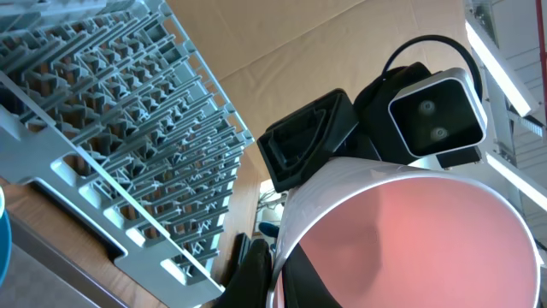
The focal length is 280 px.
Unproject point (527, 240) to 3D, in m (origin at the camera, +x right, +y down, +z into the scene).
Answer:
(0.077, 0.026, 0.084)

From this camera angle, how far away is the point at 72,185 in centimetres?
32.0

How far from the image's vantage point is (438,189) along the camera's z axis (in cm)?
9.6

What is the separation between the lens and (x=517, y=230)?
0.085m

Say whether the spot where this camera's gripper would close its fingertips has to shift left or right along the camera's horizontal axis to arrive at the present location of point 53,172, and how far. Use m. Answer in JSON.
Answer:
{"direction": "left", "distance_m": 0.249}

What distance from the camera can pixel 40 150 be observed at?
0.295 metres

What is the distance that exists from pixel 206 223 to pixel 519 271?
56.7cm

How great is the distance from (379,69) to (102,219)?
807 mm

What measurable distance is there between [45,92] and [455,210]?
1.578 ft

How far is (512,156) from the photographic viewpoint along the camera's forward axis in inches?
126.96

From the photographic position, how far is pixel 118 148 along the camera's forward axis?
45.9 centimetres

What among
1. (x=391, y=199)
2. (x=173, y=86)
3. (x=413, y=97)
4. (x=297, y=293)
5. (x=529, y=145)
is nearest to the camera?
(x=297, y=293)

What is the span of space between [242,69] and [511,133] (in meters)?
3.563

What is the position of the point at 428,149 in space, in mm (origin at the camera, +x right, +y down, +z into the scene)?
(95, -3, 171)

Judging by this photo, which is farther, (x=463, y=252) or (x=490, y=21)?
(x=490, y=21)

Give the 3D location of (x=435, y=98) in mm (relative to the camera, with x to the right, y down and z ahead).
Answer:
(93, -32, 160)

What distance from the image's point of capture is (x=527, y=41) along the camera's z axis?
114.95 inches

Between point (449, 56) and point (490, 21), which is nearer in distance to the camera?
point (449, 56)

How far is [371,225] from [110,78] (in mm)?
532

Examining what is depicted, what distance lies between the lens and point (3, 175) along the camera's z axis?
1.008 ft

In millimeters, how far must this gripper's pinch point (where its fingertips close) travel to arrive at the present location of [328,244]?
53

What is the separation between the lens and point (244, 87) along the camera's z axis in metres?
0.889

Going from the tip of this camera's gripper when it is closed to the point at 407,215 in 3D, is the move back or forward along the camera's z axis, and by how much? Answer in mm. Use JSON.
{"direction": "forward", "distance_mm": 21}

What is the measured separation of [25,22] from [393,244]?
0.501 m

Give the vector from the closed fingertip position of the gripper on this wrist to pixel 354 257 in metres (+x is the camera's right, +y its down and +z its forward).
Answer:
(0.039, 0.016, 0.038)

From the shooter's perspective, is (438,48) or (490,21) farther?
(490,21)

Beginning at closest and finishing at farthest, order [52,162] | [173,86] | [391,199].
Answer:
[391,199], [52,162], [173,86]
